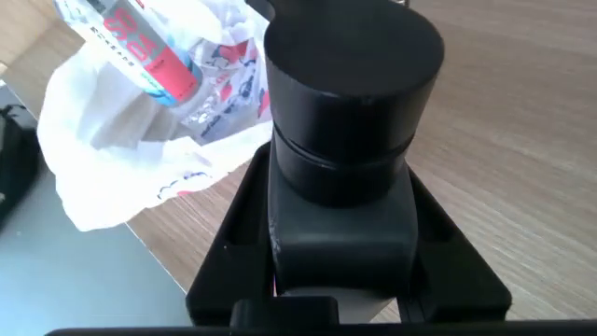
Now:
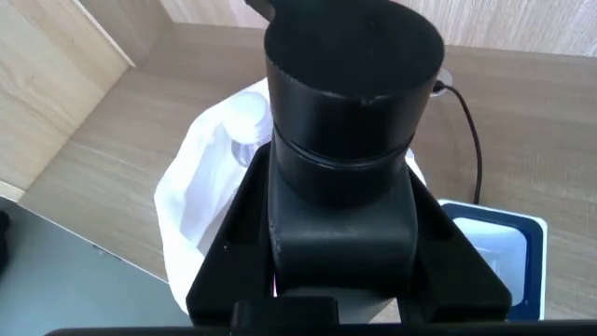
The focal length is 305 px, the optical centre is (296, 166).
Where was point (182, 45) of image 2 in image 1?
out of view
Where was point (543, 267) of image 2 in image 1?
hidden
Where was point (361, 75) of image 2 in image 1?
on the gripper
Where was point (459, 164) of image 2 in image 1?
hidden
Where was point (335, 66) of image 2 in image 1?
on the gripper
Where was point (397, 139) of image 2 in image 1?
on the gripper
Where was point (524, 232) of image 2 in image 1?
hidden
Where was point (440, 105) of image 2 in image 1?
hidden
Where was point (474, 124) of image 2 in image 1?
hidden
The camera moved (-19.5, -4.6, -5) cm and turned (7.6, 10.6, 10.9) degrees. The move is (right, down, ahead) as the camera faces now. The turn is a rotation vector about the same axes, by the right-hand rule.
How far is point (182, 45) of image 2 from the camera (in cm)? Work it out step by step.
Same point in image 1: out of view, so can't triangulate
Depth ≈ 67.7 cm
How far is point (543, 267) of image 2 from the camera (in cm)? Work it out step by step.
Same point in image 1: hidden, so can't triangulate
Depth ≈ 24.6 cm
